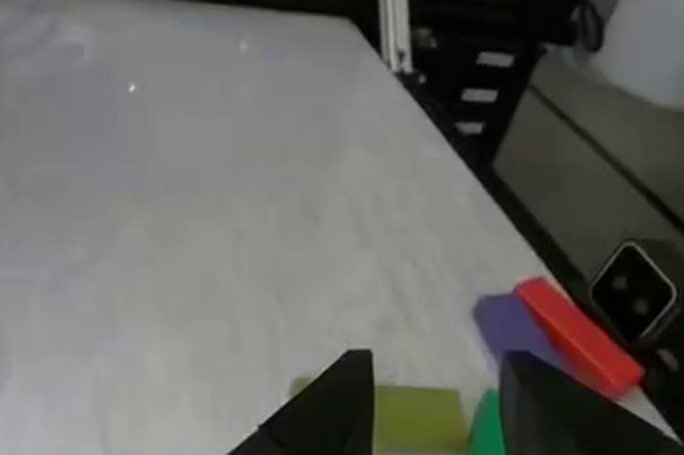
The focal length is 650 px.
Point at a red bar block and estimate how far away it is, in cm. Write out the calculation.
Position in the image: (603, 366)
Edge pixels: (518, 286), (630, 390)
Size in pixels = sqrt((630 - 518)**2 + (390 - 286)**2) = 153 px
Real size ~ 7.6 cm
Distance from the camera = focal length * real size / size in pixels = 650 * 7.6 / 153 = 32.3 cm
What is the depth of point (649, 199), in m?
2.306
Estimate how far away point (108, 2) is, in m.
0.521
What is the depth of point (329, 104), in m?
0.487
